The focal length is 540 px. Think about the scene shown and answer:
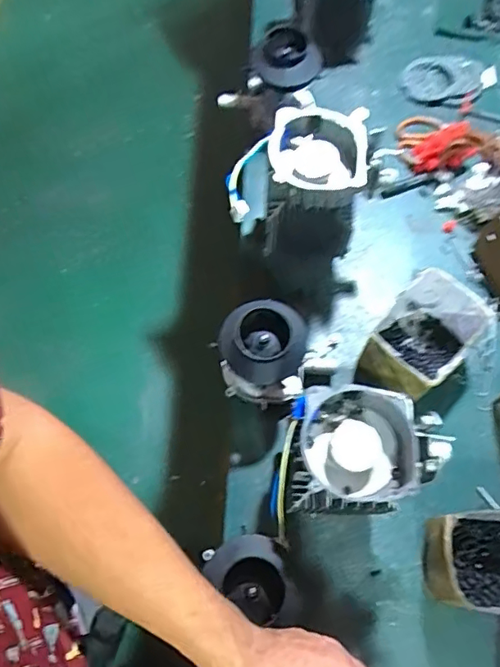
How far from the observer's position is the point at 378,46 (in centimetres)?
106.5

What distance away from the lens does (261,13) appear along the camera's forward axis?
113.4 cm

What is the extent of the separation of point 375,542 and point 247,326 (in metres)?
0.327

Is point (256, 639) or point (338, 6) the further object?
point (338, 6)

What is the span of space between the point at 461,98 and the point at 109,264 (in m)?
1.142

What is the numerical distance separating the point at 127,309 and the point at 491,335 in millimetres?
1117

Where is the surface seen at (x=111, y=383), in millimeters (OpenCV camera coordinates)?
(-411, 150, 1606)

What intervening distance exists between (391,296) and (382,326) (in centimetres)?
5.6

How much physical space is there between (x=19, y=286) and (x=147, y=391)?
0.519 meters

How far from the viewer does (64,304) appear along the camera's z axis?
1.681 metres

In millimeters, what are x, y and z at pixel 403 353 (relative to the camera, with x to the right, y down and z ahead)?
(226, 30, 787)

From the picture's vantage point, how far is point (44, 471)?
34.0cm

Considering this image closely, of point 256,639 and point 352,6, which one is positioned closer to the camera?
point 256,639

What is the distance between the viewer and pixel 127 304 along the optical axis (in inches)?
65.21

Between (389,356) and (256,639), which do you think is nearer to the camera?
(256,639)

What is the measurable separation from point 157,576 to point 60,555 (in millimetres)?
68

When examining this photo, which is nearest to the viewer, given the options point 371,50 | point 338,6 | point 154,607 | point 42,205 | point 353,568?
point 154,607

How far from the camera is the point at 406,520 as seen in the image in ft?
2.302

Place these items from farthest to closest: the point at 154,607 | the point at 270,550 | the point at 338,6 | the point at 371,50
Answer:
the point at 371,50
the point at 338,6
the point at 270,550
the point at 154,607

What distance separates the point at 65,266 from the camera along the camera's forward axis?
1.698m

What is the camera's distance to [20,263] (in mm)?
1704

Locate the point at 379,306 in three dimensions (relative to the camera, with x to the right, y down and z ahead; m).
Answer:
(0.200, -0.041, 0.828)

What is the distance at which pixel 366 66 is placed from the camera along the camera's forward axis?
102.8cm
